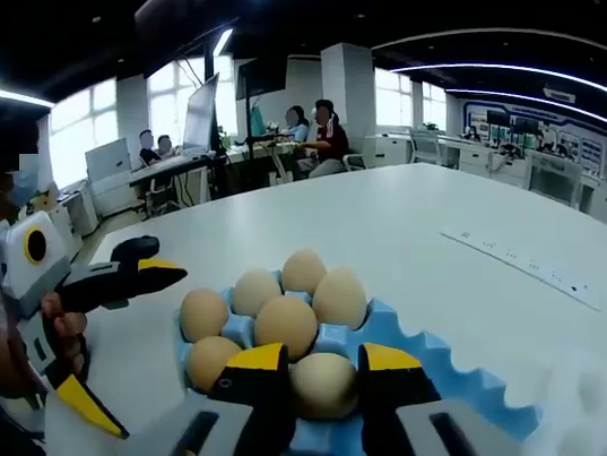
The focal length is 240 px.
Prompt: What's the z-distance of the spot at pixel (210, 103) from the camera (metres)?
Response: Looks like 0.590 m.

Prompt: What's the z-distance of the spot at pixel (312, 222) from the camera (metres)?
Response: Looks like 0.411 m.

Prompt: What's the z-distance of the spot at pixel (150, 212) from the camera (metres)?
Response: Looks like 2.963 m.

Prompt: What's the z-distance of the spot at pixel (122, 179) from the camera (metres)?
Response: Looks like 3.348 m.

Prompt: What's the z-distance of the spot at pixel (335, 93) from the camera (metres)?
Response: Looks like 3.799 m.

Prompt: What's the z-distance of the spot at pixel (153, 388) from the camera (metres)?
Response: Looks like 0.130 m.

